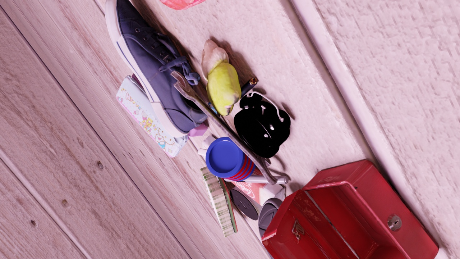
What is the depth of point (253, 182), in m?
0.703
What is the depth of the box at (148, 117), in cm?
75.7
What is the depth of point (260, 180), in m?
0.642
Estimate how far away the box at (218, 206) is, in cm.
89.2
